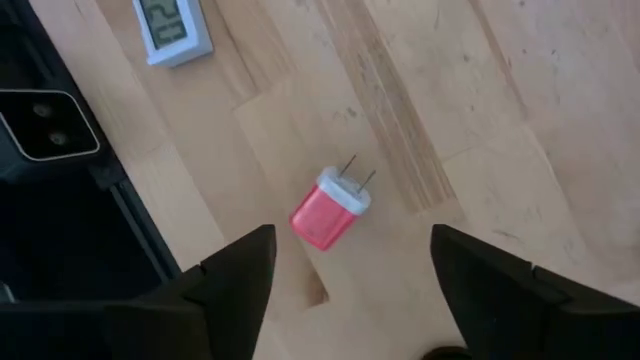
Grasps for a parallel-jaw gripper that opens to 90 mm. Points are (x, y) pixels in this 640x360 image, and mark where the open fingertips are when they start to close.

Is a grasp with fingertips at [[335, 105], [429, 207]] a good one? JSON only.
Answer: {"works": false, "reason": "misses"}

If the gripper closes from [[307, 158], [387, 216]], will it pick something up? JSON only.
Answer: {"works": true}

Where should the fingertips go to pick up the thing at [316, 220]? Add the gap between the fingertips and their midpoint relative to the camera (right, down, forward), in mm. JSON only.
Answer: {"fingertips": [[297, 178], [369, 232]], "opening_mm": 50, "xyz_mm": [6, 12, 180]}

